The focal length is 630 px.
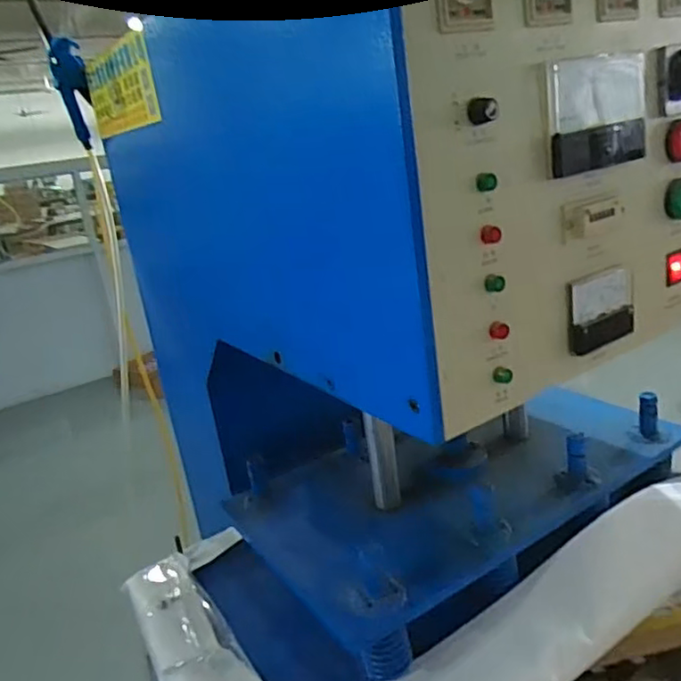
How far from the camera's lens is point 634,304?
0.526 meters

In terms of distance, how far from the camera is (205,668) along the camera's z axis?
22.75 inches

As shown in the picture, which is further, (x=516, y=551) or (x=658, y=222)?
(x=516, y=551)

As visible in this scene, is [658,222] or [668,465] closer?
[658,222]

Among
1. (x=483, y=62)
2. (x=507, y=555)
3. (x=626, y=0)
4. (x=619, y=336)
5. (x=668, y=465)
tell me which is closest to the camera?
(x=483, y=62)

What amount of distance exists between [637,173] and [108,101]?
0.680 meters

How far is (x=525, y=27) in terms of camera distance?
0.419m

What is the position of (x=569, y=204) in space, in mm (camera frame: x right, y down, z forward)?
(171, -102, 469)

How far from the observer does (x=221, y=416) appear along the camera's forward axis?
850mm

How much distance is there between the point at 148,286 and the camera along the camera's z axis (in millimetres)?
1040

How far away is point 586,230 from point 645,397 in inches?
13.31

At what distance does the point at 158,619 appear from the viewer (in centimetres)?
67.2

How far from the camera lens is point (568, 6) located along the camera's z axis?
1.425ft

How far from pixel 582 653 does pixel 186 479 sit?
76.9cm

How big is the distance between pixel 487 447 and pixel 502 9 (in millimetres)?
478

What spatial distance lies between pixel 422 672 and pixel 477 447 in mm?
262

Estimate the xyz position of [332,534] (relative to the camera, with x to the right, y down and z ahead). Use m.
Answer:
(-0.009, 0.196, 0.633)

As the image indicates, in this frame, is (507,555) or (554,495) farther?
(554,495)

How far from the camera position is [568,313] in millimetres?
492

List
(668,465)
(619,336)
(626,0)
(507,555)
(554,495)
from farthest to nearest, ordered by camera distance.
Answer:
(668,465), (554,495), (507,555), (619,336), (626,0)

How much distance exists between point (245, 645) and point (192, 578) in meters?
0.138

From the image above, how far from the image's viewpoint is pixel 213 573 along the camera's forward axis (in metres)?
0.711

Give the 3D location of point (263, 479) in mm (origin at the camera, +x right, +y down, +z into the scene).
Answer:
(-91, 164, 735)
